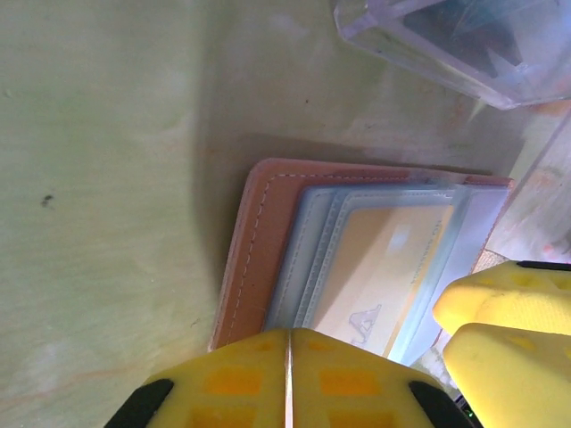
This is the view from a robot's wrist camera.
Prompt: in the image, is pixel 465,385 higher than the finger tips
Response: no

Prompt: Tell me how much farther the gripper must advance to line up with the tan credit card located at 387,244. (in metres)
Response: 0.018

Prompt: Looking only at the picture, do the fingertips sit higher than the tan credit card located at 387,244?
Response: no

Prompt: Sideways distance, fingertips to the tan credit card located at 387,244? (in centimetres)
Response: right 2.9

